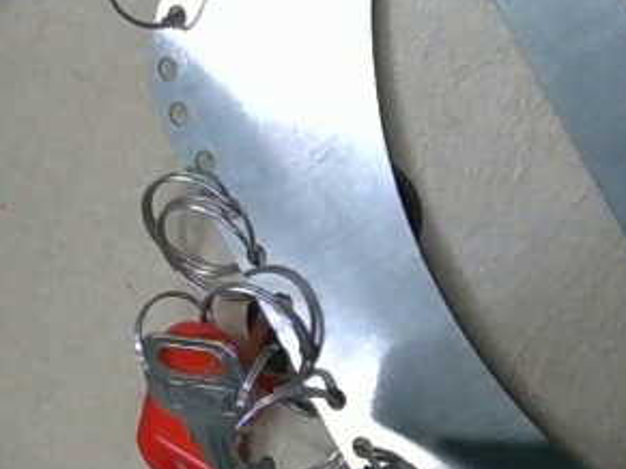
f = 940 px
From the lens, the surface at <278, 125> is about 168 mm away.
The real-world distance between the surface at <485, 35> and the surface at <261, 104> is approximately 42 mm.
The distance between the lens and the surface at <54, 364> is 220 mm.
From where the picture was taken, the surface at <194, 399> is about 183 mm away.
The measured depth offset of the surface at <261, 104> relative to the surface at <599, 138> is 27 mm.
